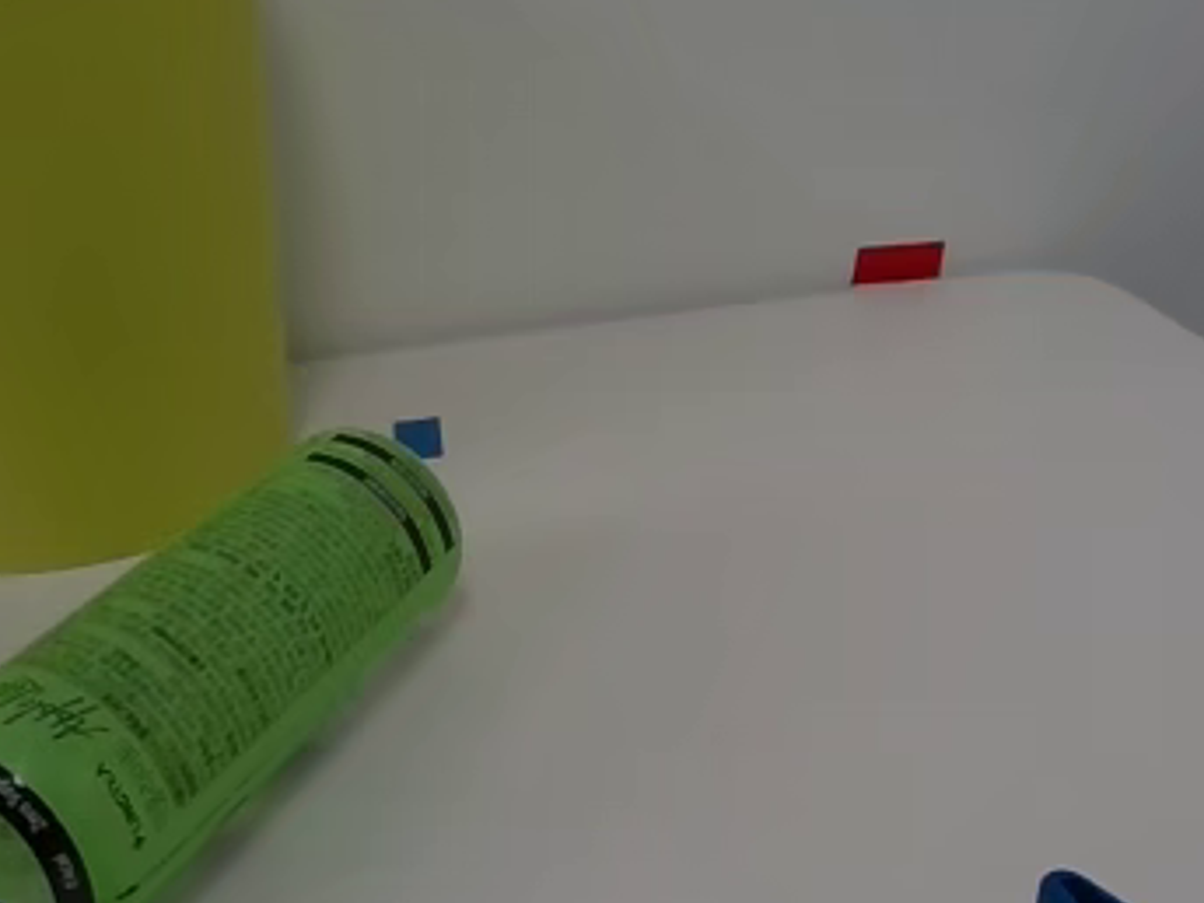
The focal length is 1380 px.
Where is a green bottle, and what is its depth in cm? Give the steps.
Position in the image: (78, 782)
Endpoints: (26, 647), (212, 833)
Apparent size = sqrt((212 - 26)**2 + (833 - 647)**2) = 263 px
Physical size ~ 6.0 cm
Distance = focal length * physical size / apparent size = 1380 * 6.0 / 263 = 31.5 cm
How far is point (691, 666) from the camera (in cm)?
39.6
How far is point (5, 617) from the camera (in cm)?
45.2
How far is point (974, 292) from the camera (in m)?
0.649
